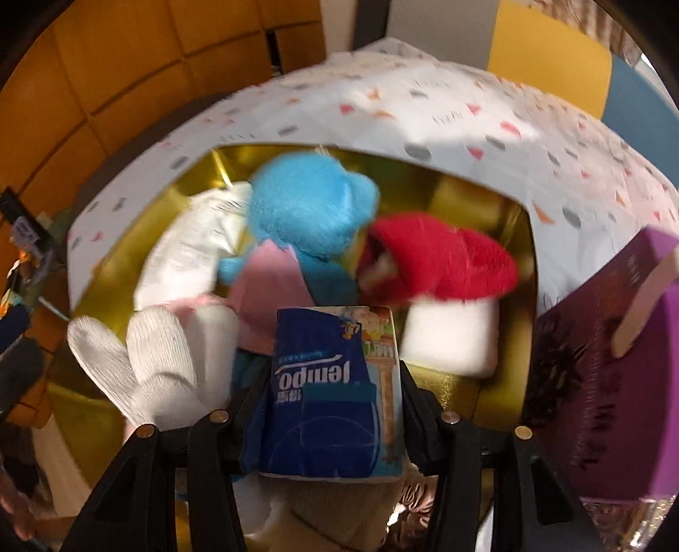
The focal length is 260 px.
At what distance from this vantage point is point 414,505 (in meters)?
0.090

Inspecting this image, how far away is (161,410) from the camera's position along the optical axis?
0.081 meters

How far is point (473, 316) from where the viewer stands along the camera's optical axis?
0.127 meters

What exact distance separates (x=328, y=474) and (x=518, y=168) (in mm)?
357

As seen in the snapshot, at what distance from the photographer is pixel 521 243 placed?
130 mm

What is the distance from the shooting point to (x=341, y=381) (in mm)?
93

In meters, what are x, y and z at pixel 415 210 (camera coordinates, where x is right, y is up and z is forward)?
(0.063, 0.066, 0.185)

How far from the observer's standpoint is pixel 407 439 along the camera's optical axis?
0.081 metres

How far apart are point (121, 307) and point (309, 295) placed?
0.596 ft

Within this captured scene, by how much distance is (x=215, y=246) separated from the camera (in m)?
0.166

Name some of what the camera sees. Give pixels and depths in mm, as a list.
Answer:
- tissue pack (327,395): 90 mm
- glove (161,365): 94 mm

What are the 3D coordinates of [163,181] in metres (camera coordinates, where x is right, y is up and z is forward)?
(-0.246, 0.166, 0.292)

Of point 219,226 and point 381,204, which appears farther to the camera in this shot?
point 381,204

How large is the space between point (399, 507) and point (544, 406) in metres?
0.087

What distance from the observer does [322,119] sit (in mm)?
297

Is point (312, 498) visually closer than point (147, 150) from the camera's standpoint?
Yes

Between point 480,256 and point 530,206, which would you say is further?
point 530,206

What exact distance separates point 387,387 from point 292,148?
19.0cm
